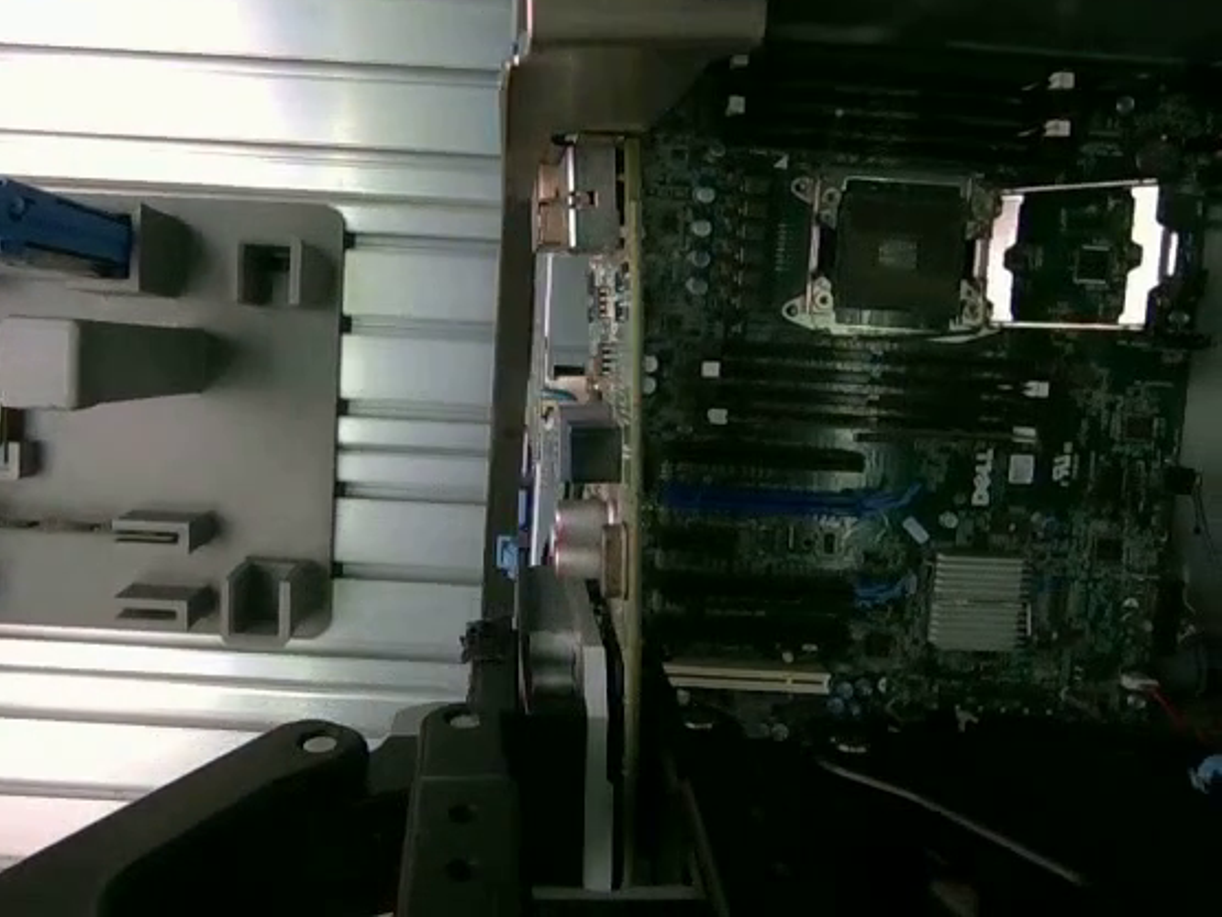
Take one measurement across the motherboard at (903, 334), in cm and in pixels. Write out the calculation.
Actual span ≈ 30.7 cm
Endpoints: (891, 719), (913, 57)
Span in pixels = sqrt((913 - 891)^2 + (719 - 57)^2) = 662 px
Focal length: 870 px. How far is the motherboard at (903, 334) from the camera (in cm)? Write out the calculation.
Depth = focal length * actual span / span in pixels = 870 * 30.7 / 662 = 40.3 cm
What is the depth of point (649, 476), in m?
0.40
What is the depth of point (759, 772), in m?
0.10
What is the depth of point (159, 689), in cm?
42.6
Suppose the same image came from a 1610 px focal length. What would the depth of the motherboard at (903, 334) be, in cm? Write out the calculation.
Depth = focal length * actual span / span in pixels = 1610 * 30.7 / 662 = 74.7 cm
